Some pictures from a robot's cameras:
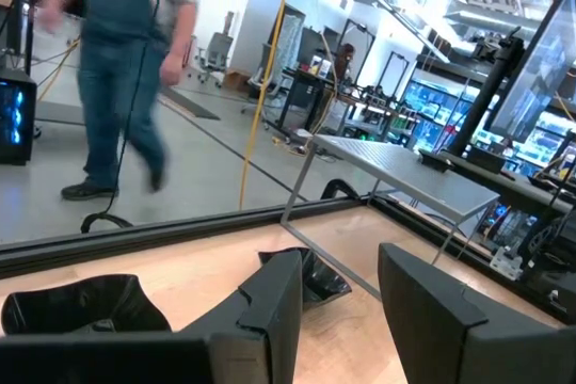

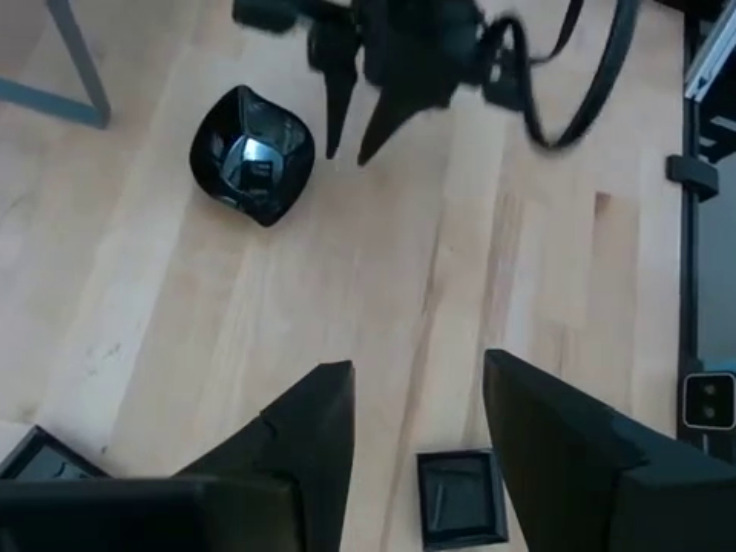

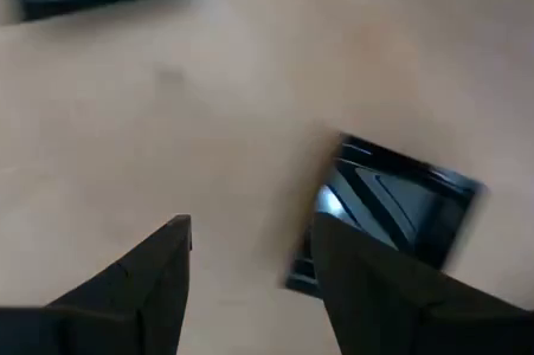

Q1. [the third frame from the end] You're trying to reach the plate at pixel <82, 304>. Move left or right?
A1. left

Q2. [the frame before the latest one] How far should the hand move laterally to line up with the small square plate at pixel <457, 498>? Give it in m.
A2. right: 0.051

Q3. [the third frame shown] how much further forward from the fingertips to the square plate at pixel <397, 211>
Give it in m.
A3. 0.043

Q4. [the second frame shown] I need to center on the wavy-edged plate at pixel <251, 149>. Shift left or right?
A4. left

